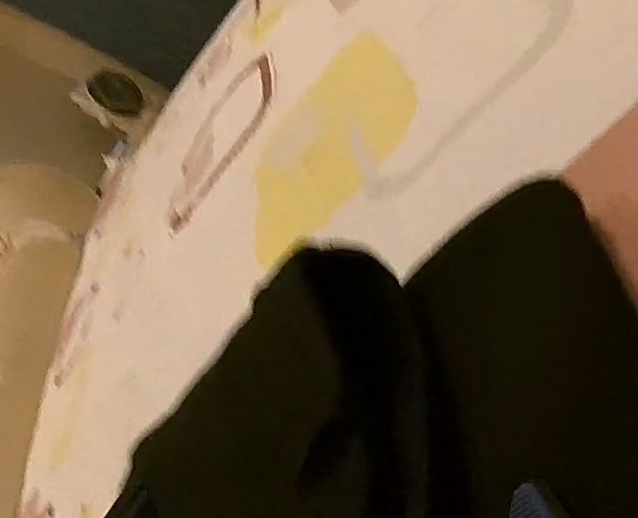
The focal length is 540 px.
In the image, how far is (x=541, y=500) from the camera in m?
0.10

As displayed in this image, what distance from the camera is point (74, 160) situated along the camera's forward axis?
8.151ft

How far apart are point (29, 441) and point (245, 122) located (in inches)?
40.98

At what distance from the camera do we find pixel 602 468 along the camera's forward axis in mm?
109

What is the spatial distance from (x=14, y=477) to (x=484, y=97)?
4.346 ft

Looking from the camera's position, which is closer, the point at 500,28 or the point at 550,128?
the point at 550,128

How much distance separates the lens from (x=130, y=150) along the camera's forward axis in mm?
2063

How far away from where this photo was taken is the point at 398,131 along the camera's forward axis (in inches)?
12.70

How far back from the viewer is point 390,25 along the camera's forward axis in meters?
0.41

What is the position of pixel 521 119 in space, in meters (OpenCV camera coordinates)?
(0.091, -0.067, 0.232)

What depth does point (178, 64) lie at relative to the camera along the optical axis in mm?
2948

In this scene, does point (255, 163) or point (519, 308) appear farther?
point (255, 163)

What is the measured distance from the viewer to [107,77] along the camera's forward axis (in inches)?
107.49

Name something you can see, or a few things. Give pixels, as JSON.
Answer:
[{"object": "pants", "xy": [424, 446]}]

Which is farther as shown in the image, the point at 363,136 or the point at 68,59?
the point at 68,59

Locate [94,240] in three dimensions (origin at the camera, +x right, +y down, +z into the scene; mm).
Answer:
(-701, -74, 1608)

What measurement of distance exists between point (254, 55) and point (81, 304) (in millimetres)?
809

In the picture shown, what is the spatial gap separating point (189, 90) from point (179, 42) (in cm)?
179.6
